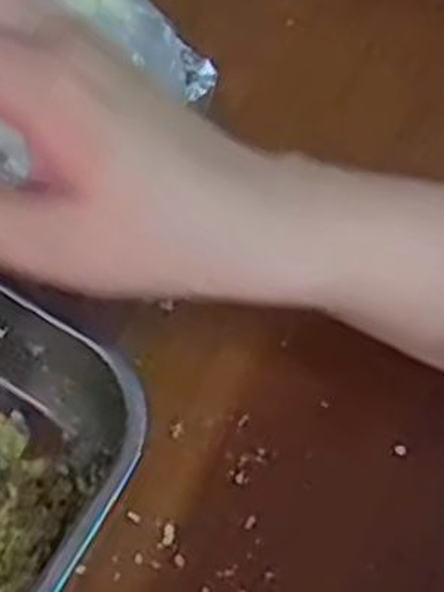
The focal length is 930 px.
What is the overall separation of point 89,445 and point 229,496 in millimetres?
54

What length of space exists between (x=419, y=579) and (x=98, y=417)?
0.409 ft

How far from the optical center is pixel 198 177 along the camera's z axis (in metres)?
0.273

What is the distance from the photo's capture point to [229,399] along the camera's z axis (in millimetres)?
374

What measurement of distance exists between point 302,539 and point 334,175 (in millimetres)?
132

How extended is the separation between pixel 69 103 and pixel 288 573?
188 mm

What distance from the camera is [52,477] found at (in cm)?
34.2

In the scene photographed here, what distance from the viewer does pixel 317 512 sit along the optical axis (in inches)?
14.23

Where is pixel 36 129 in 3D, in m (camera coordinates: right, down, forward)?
(-0.052, -0.046, 0.252)

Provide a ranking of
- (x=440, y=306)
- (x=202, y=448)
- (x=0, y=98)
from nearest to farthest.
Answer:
(x=0, y=98)
(x=440, y=306)
(x=202, y=448)

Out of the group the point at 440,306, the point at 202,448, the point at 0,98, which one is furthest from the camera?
the point at 202,448

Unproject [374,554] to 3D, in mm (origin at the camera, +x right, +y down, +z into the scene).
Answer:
(53, 89, 358)

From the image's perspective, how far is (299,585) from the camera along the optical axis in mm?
348

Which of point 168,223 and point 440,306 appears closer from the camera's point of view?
point 168,223

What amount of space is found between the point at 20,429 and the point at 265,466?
3.63 inches

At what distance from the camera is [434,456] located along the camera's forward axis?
376 millimetres

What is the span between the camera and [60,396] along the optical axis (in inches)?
14.08

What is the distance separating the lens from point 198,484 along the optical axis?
14.10 inches

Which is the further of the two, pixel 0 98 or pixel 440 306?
pixel 440 306

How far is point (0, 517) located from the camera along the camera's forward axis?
32.1cm

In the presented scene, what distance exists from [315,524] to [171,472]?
54 mm

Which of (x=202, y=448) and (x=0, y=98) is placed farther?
(x=202, y=448)

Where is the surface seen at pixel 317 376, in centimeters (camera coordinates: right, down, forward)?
(3.6, 3.0, 38.3)
